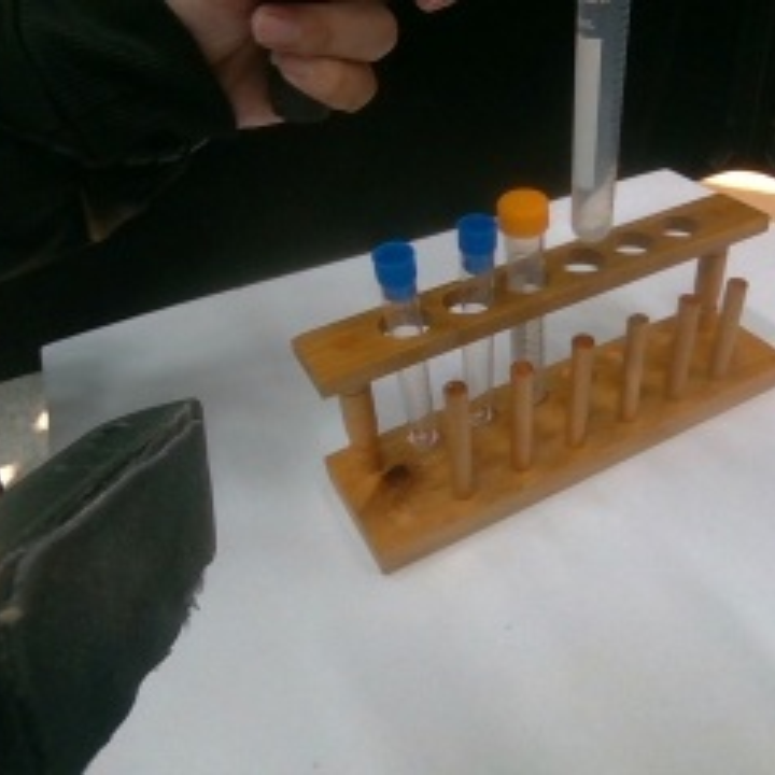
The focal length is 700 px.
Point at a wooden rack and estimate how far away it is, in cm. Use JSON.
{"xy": [640, 385], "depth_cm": 32.7}
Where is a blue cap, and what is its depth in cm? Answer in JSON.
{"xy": [392, 256], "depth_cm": 26.0}
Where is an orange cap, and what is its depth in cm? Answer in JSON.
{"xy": [521, 208], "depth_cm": 27.9}
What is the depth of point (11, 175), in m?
0.272
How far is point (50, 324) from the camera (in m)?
1.200
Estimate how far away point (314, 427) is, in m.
0.372
